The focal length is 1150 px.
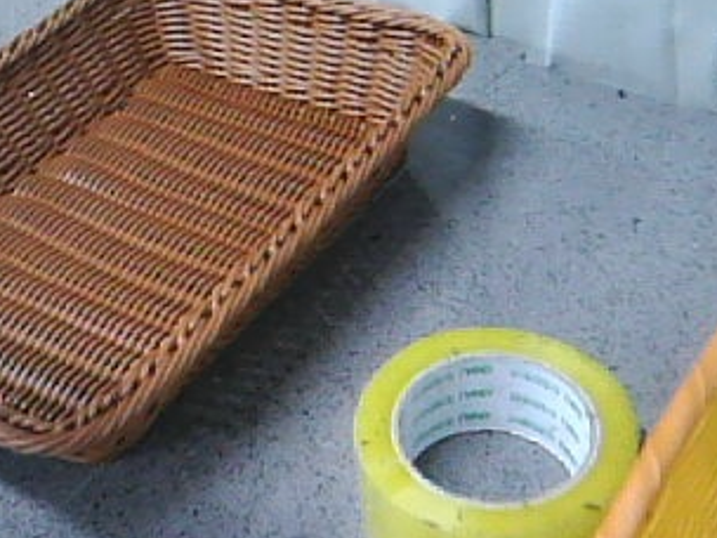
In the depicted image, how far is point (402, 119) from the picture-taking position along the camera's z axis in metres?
0.576

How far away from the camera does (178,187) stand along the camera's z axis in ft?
2.084

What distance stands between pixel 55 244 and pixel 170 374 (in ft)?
0.573

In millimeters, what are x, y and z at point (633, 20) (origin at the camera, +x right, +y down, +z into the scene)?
(154, -139, 663)

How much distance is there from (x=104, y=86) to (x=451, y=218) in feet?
0.749

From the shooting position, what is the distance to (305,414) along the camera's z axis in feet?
1.724

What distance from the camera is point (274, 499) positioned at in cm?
49.1

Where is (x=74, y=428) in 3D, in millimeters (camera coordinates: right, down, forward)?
(-109, 61, 438)

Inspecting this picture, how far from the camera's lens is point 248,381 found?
0.541 m

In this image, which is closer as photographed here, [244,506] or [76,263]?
[244,506]

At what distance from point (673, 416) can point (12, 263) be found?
344 millimetres

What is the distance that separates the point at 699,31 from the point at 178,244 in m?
0.307

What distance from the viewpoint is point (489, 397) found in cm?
50.5

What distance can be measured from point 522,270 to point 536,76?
6.96 inches

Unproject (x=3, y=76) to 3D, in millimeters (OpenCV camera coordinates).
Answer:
(-196, -106, 641)

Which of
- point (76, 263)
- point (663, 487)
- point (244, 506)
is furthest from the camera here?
point (76, 263)

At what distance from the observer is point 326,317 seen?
0.572 m

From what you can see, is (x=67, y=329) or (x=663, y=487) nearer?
(x=663, y=487)

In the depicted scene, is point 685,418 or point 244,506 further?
point 244,506

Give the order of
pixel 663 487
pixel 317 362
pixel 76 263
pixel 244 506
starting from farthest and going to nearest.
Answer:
pixel 76 263, pixel 317 362, pixel 244 506, pixel 663 487

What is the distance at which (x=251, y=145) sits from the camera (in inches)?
26.00

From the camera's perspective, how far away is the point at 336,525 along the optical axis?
480 mm

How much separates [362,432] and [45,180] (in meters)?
0.285
